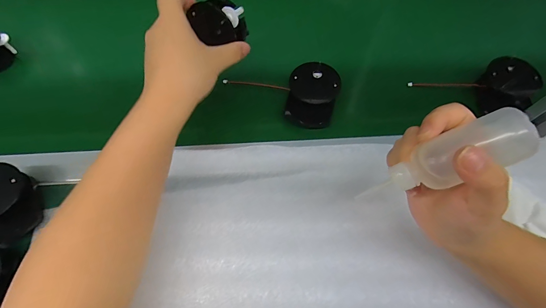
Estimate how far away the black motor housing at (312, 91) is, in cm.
38.7
